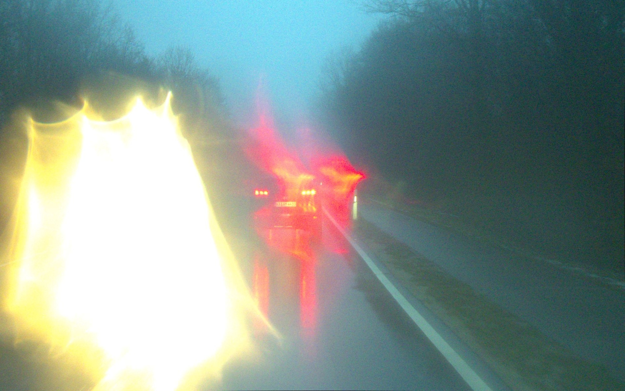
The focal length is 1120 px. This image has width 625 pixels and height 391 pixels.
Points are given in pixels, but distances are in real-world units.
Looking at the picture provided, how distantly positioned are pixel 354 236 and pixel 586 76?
42.9 ft

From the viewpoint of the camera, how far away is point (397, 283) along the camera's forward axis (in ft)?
51.3

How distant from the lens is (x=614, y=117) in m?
37.4

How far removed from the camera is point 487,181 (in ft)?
158

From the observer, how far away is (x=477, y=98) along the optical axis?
48.7 m

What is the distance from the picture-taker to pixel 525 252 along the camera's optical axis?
25687 mm

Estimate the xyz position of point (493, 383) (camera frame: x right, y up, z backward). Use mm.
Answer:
(1339, -1397, -8164)

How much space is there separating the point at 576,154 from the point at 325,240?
13.2 metres

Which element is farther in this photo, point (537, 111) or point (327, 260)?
point (537, 111)

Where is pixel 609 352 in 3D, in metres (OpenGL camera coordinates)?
(2.84, -1.51, -10.59)

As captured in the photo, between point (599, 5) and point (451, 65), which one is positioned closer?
point (599, 5)

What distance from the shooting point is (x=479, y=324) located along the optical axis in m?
12.2

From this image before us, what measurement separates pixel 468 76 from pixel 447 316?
36.6m

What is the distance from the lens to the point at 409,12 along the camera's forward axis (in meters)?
48.1

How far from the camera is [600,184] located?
35.4 meters

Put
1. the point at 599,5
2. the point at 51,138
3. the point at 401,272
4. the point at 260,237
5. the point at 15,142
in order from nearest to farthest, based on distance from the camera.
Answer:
the point at 401,272, the point at 260,237, the point at 599,5, the point at 15,142, the point at 51,138

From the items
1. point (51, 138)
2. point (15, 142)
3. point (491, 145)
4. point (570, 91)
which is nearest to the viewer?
point (570, 91)

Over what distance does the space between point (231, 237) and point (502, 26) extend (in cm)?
1543

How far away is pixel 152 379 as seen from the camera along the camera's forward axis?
8.36 m

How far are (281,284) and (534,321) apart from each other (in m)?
13.3

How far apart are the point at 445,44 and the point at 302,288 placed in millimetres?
25275

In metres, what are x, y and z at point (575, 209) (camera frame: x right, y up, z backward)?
(8.40, -0.58, -35.42)

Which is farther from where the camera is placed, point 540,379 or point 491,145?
point 491,145
